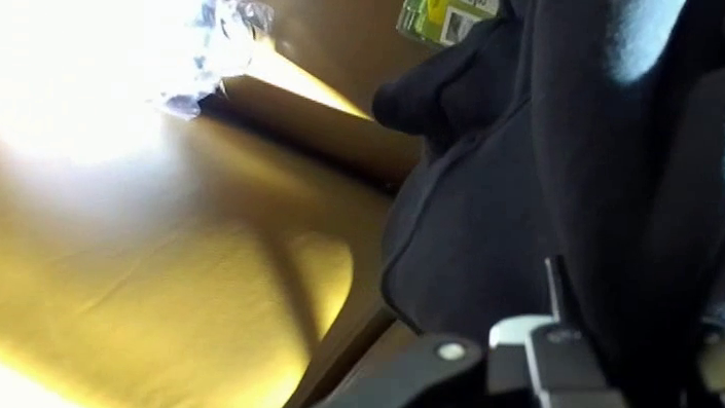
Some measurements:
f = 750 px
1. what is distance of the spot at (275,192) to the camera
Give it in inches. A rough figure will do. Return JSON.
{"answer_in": 31}
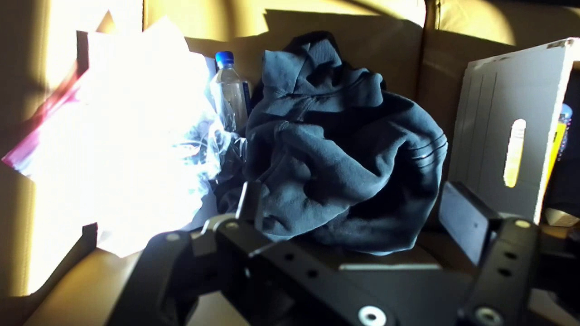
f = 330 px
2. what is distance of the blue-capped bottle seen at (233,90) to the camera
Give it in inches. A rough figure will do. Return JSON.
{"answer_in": 24}
